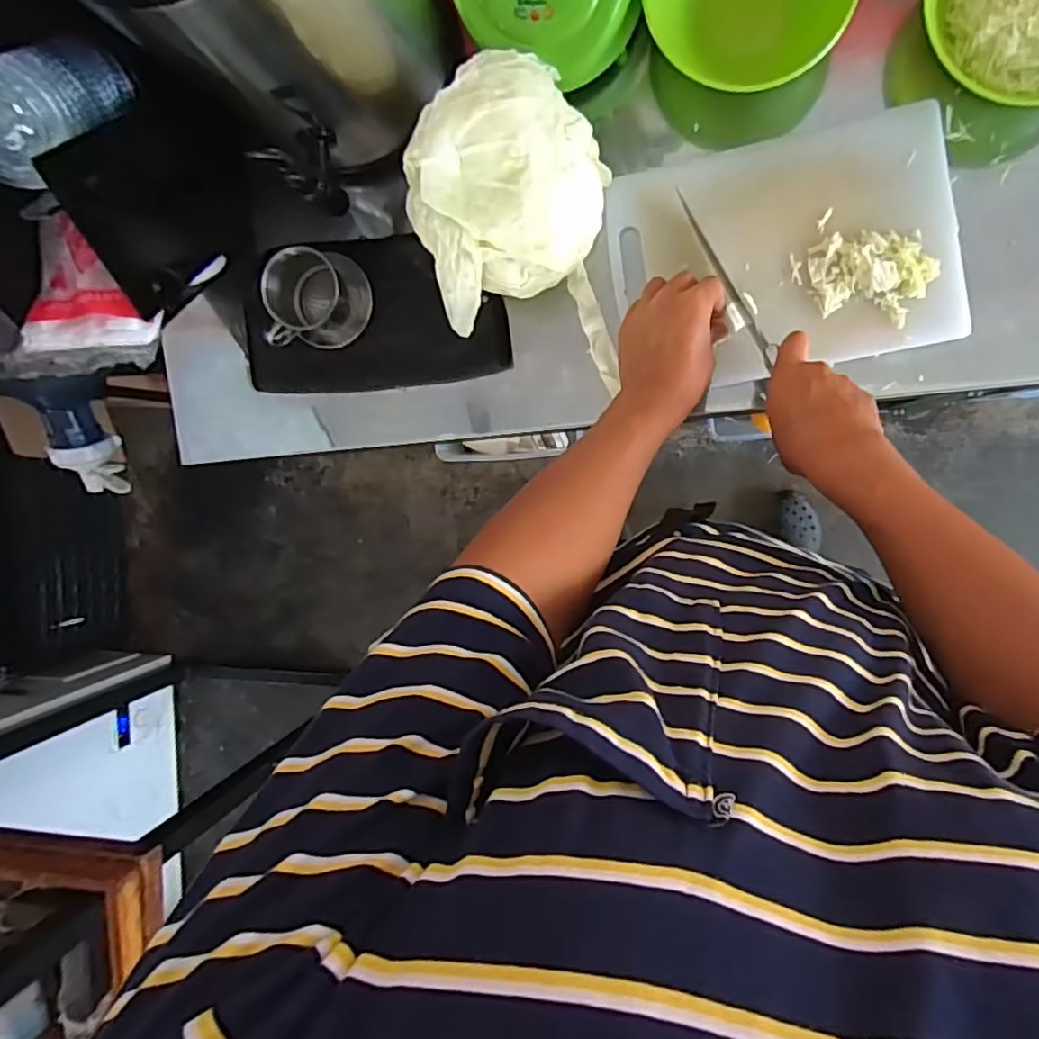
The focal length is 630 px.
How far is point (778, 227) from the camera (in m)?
0.565
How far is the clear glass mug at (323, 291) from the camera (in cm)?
60.1
